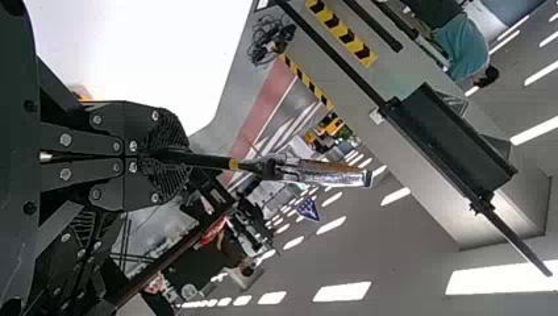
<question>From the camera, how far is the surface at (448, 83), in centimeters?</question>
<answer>249.2 centimeters</answer>
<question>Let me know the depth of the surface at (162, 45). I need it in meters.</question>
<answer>0.483 meters</answer>
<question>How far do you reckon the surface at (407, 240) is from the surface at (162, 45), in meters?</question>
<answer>3.988 meters</answer>
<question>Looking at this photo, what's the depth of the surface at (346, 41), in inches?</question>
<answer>96.9 inches</answer>
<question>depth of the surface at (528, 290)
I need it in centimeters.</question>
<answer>194.2 centimeters</answer>
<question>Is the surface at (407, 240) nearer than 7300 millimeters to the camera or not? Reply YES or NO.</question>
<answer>YES</answer>
